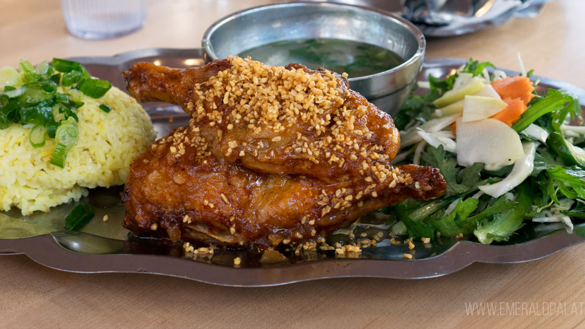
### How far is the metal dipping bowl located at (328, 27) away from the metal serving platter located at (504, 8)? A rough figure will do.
168 mm

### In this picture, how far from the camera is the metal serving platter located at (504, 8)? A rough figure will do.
708 mm

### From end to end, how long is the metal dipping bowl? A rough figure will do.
119 mm

